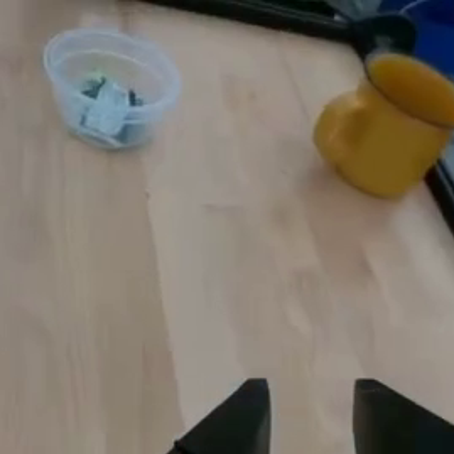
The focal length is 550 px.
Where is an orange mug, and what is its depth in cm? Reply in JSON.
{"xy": [385, 125], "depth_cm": 47.1}
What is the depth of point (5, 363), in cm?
32.2
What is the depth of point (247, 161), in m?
0.500
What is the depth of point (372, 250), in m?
0.486
